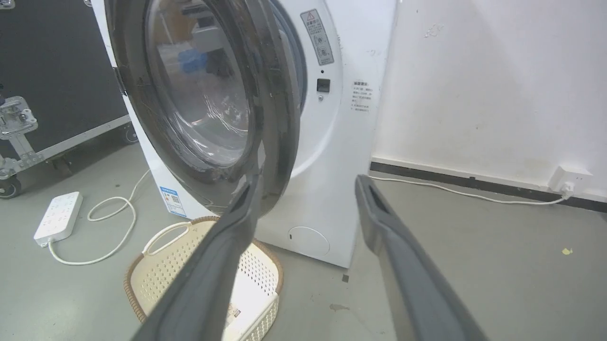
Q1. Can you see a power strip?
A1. Yep.

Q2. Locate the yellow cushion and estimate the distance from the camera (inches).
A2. No yellow cushion in view, so I can't say.

